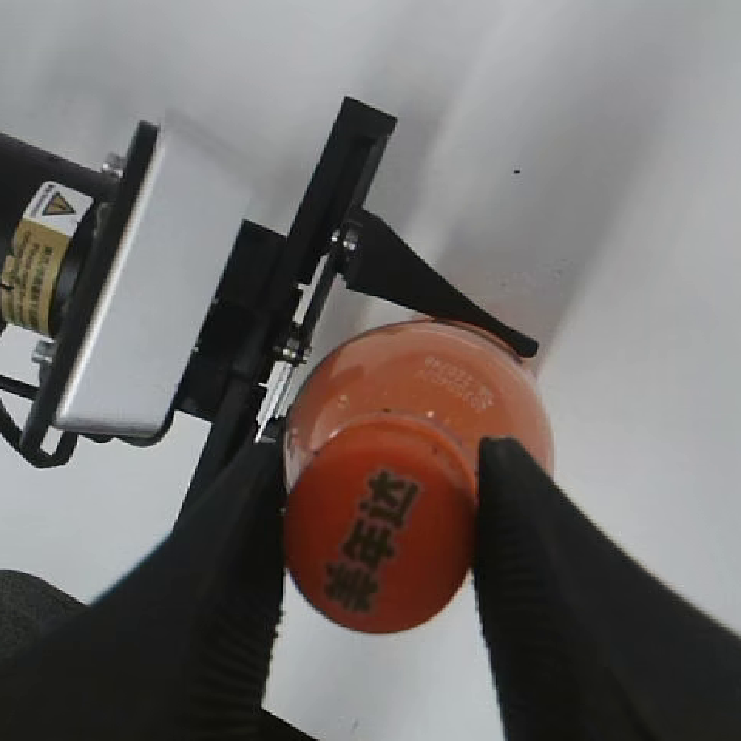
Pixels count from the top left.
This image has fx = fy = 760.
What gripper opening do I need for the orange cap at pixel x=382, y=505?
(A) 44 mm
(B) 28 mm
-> (B) 28 mm
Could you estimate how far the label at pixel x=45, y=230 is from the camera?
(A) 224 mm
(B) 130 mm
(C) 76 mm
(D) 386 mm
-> (A) 224 mm
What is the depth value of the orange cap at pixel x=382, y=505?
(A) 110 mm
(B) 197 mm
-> (A) 110 mm
